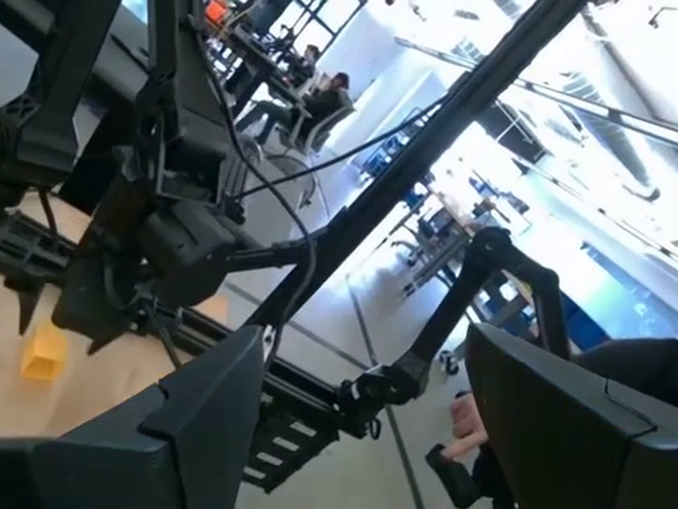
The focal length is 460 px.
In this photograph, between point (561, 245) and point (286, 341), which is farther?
point (561, 245)

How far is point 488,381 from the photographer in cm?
9.5

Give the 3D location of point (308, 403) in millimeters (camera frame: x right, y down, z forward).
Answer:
(-48, 234, 714)

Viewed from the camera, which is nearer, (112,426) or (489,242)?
(112,426)

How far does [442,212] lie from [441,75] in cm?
144.2

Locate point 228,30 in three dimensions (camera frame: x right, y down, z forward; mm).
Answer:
(-767, -1544, 3121)

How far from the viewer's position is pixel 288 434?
724 millimetres

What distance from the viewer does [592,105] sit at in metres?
3.807

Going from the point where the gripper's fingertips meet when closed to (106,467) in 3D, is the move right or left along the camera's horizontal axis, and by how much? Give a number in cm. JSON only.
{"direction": "left", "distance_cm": 2.8}

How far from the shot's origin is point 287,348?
2.581 meters

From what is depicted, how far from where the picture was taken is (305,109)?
159.86 inches

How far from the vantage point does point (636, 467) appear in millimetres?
57

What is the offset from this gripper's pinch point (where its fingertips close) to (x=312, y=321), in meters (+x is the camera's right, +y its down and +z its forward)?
(-0.185, 0.431, 2.967)

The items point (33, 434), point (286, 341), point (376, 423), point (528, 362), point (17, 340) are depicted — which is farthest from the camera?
point (286, 341)

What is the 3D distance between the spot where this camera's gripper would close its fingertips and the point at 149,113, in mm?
321

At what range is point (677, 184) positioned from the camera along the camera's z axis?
4530 mm

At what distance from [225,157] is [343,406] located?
20.28 inches

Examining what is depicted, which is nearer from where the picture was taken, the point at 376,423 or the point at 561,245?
the point at 376,423

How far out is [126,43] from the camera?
3.237ft

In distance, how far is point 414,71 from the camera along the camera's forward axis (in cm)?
488.2

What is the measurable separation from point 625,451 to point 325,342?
9.766ft

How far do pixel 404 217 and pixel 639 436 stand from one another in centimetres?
529.0

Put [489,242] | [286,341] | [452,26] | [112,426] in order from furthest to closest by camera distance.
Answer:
[452,26], [286,341], [489,242], [112,426]

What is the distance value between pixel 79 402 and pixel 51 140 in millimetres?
279

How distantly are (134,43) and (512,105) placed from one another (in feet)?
15.325

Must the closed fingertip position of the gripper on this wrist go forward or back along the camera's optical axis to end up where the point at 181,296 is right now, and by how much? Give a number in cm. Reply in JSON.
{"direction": "forward", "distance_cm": 25.3}

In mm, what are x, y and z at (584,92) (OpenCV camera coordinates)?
(2222, -1470, 4244)
